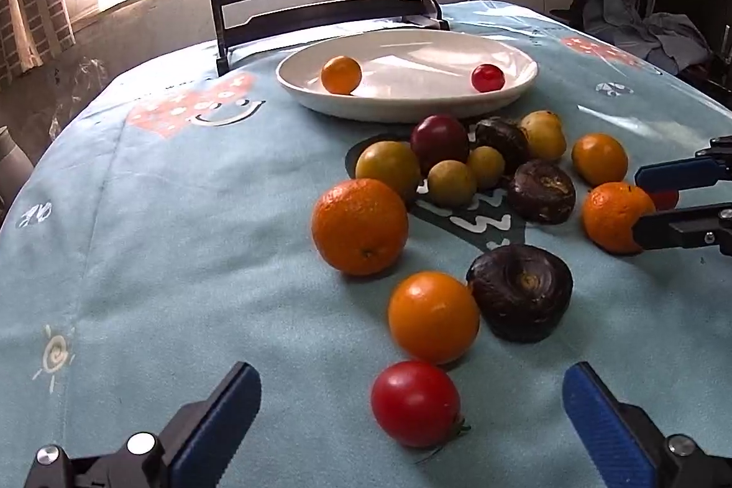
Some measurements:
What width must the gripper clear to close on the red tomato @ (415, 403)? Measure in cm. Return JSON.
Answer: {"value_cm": 2.9}
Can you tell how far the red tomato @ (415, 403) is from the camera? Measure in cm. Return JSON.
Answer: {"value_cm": 11.6}
